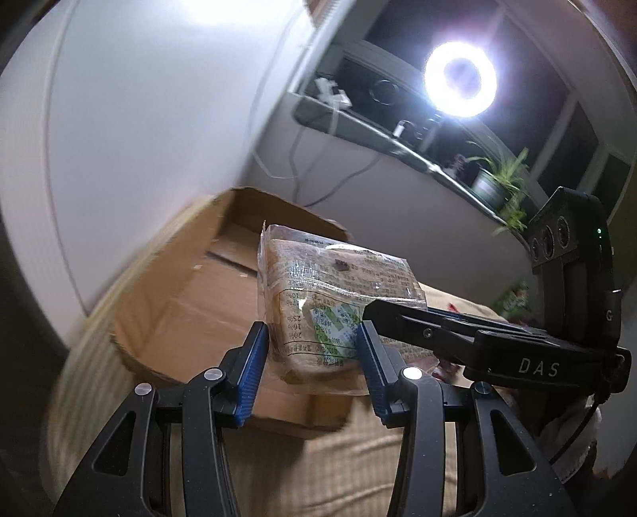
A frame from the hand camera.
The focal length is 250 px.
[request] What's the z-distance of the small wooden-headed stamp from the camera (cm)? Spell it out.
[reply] Not found.
[request] Does this frame include the potted plant?
[reply] Yes.
[request] Distance from pixel (275,134) to the open brown cardboard box @ (171,318) (cm)? Spell it out.
[reply] Fifty-eight centimetres.
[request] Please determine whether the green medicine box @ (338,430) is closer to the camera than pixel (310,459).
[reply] Green medicine box not found.
